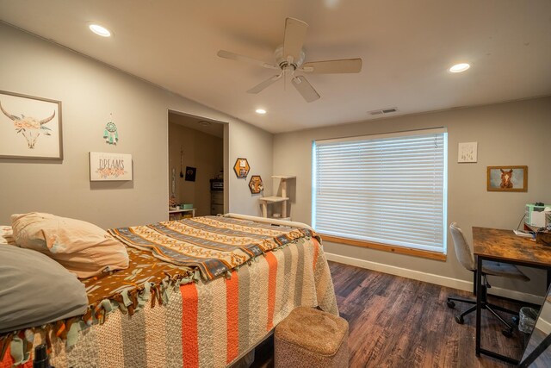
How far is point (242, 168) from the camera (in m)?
3.760
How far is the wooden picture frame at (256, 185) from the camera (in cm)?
404.1
